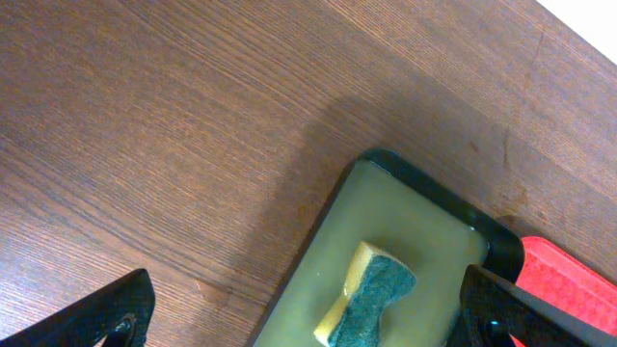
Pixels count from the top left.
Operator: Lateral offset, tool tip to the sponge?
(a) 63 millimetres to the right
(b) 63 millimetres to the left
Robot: (a) 63 millimetres to the right
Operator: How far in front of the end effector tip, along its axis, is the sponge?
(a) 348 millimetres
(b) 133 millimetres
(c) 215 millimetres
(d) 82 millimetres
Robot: (b) 133 millimetres
